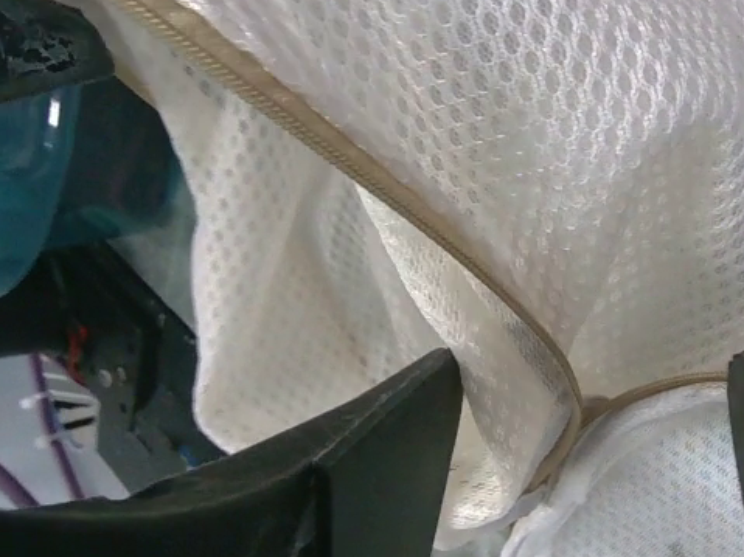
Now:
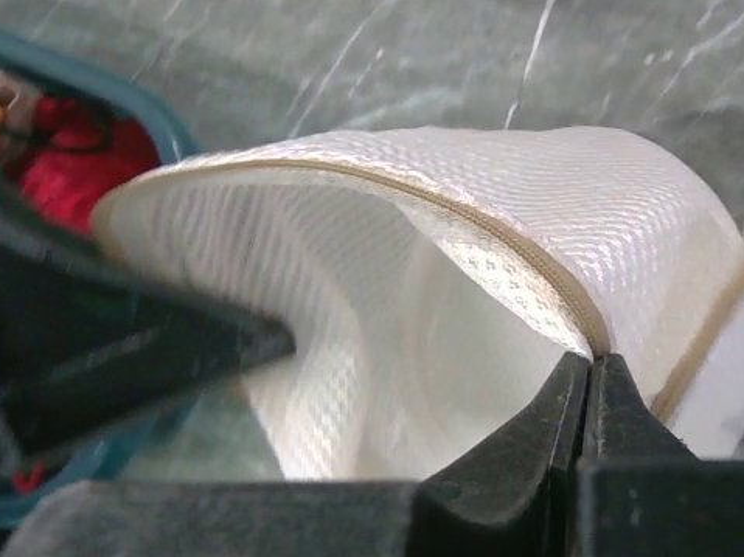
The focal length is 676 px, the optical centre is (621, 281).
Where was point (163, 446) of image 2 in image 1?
[163, 229]
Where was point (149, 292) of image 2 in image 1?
moved
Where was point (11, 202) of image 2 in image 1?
moved
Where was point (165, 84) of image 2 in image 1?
out of view
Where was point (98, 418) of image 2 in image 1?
moved
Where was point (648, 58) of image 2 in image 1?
out of view
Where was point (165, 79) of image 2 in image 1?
out of view
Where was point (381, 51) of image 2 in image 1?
out of view
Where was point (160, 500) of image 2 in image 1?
on the gripper
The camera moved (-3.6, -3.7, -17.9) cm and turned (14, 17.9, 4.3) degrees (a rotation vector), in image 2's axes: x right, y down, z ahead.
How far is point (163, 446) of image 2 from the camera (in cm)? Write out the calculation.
Same point in image 1: (163, 229)
Lens distortion: small
With the camera's turn undone = (163, 229) rotated by (-14, -17.9, -4.3) degrees = (-258, 466)
Disparity in x = -258 - 163 = -421 px
Pixels from centre = -258 - 621 = -879 px
Depth = (focal length * move right - pixels from centre * move ahead) / disparity = (676 * (-3.6) - (-879) * (-17.9)) / (-421) = (-2433.6 - 15734.1) / (-421) = -18167.7 / (-421) = 43.2 cm
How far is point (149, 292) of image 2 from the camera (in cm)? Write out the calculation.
Same point in image 1: it moved, so can't triangulate
Depth: about 20.7 cm
